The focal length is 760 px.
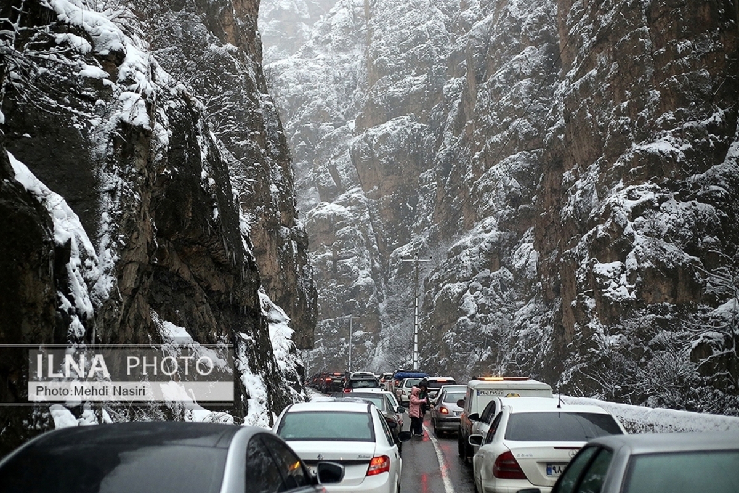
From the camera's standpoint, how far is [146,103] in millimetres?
13391

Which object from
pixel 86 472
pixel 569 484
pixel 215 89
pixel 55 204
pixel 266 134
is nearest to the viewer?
pixel 86 472

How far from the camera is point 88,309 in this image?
10.1 m

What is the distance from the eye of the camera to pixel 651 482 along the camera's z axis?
4312mm

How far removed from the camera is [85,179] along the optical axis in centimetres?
1169

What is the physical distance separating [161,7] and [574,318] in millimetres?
29018

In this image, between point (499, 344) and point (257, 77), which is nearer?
point (257, 77)

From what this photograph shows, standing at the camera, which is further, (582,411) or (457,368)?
(457,368)

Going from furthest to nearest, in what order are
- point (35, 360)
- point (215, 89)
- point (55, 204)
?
point (215, 89) → point (55, 204) → point (35, 360)

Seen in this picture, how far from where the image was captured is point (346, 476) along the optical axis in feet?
26.5

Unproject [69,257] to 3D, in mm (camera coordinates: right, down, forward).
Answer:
(-3920, 149, 9992)

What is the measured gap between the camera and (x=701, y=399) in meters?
25.4

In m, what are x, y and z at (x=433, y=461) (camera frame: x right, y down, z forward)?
(1.35, 4.55, 16.14)

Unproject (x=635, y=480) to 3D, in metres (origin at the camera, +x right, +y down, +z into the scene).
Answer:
(1.51, 1.33, 4.34)

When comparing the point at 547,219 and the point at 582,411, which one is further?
the point at 547,219

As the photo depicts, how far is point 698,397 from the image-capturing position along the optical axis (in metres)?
26.2

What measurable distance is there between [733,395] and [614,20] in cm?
3061

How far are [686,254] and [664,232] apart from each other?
63.6 inches

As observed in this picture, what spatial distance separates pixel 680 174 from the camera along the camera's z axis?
1519 inches

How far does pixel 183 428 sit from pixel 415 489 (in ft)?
27.7

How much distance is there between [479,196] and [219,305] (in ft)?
196

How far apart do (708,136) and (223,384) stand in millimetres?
30063

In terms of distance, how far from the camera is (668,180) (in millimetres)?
38844
